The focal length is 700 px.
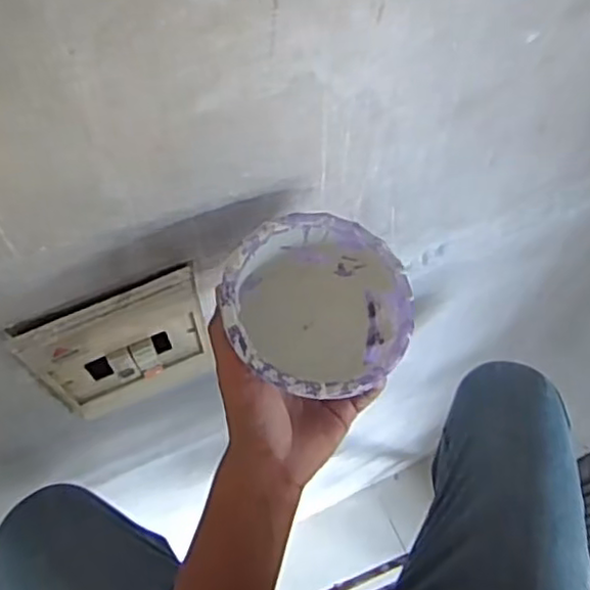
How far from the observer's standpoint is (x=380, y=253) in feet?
1.62

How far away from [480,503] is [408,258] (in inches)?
10.03

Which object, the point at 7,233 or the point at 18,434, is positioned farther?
the point at 18,434

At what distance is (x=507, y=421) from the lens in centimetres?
70.9

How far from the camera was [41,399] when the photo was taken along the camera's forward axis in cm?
62.7

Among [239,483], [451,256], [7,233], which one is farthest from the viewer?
[451,256]

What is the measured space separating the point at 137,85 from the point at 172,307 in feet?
0.77

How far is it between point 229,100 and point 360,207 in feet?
0.65

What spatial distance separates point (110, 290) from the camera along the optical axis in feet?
1.70

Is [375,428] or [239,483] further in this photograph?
[375,428]

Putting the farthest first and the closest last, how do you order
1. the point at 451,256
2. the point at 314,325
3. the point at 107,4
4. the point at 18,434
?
the point at 451,256 → the point at 18,434 → the point at 314,325 → the point at 107,4

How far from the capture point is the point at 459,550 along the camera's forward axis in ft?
2.13

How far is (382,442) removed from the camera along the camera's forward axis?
1624mm

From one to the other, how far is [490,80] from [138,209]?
26.3 cm

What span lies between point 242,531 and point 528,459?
0.35 meters

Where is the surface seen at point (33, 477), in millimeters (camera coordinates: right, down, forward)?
(-295, 206, 790)

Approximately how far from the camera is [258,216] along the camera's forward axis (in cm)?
51.4

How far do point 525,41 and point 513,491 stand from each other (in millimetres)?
413

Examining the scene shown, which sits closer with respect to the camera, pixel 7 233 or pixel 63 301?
pixel 7 233

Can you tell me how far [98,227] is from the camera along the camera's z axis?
1.467 ft

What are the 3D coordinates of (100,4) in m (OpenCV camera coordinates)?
(-0.085, -0.127, 0.310)

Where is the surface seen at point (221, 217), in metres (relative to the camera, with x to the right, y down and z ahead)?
(-0.053, -0.056, 0.503)

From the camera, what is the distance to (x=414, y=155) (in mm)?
541
